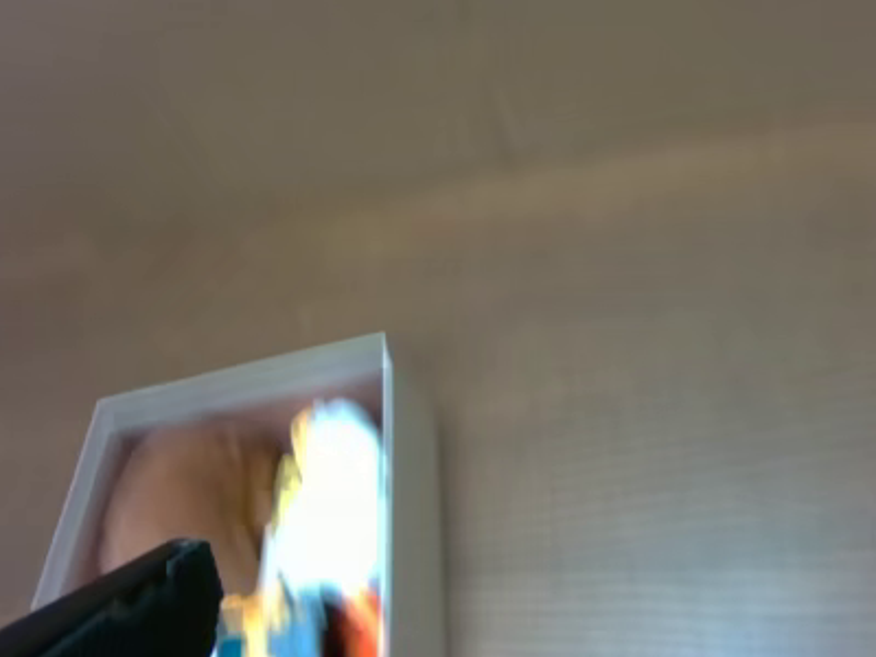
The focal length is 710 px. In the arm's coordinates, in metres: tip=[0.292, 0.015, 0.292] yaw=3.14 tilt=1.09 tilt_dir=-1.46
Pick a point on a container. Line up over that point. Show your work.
Container: at (417, 522)
Spot straight below the gripper: below the image
Gap right in the image ≈ -0.128 m
Gap up in the image ≈ 0.119 m
Image right, in the arm's axes = (cos(yaw), sin(yaw)) = (cos(3.14), sin(3.14)) = (-1.000, 0.002)
Image up, in the arm's axes = (-sin(yaw), cos(yaw)) = (-0.002, -1.000)
Move = gap right × image right + gap up × image up = -0.128 × (-1.000, 0.002) + 0.119 × (-0.002, -1.000) = (0.128, -0.119) m
Goal = tip + move = (0.292, 0.015) + (0.128, -0.119) = (0.420, -0.104) m
Length of the move = √(0.128² + (-0.119)²) = 0.175 m
Lined up already (within 0.02 m)? 0.175 ≥ 0.02, so no
